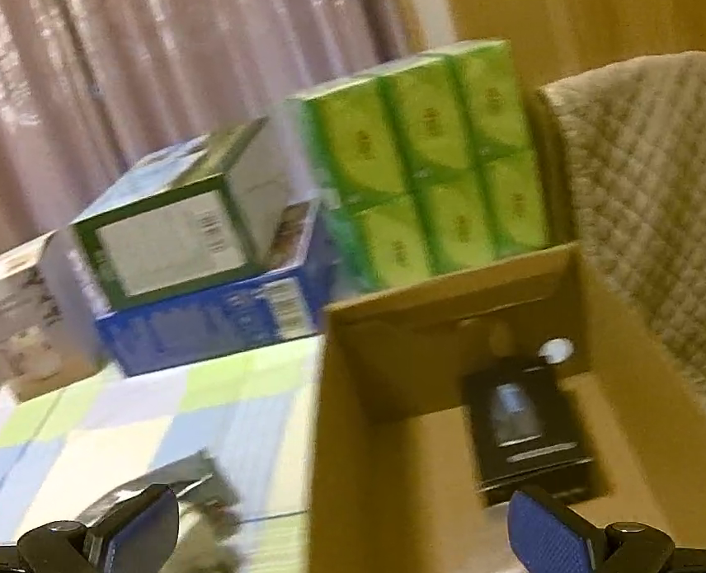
Input: i need the depth for point (334, 558)
[1] 0.642 m [2] 0.315 m [3] 1.307 m
Output: [2]
Input: Point (334, 558) to point (705, 34), how far?
[1] 0.274 m [2] 0.822 m [3] 0.570 m [4] 0.395 m
Output: [2]
Input: Need depth of point (263, 211) from the camera.
[1] 0.752 m [2] 0.362 m
Output: [1]
Input: How much more distant than point (310, 487) is point (705, 34)?
[1] 0.827 m [2] 0.399 m [3] 0.193 m
Output: [2]
Input: So how far away from us is point (598, 400) in this picture?
[1] 0.491 m [2] 0.999 m [3] 0.241 m
Output: [1]
Input: How far is point (694, 150) located from point (443, 395)?
[1] 0.283 m [2] 1.751 m [3] 0.519 m [4] 0.954 m
Output: [3]
Input: Can you tell how far point (443, 395) is from the camera?
[1] 0.532 m [2] 0.865 m
Output: [1]
